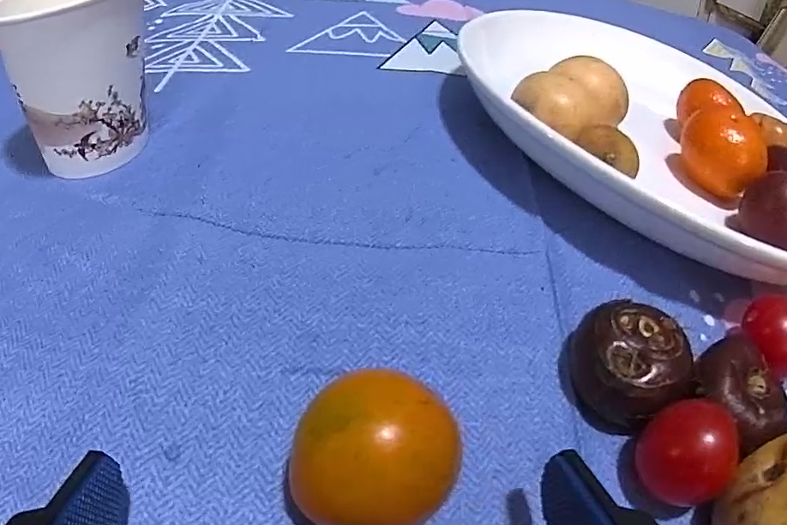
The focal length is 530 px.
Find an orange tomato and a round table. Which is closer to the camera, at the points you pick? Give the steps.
Orange tomato: at (373, 451), depth: about 10.1 cm
Round table: at (252, 228), depth: about 19.0 cm
Compare the depths: 10.1 < 19.0
Answer: orange tomato
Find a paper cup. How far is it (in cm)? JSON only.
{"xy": [78, 68], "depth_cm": 17.2}
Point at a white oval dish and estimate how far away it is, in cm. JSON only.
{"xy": [665, 228], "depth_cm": 15.9}
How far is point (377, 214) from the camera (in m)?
0.197
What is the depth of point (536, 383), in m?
0.149
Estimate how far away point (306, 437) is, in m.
0.108
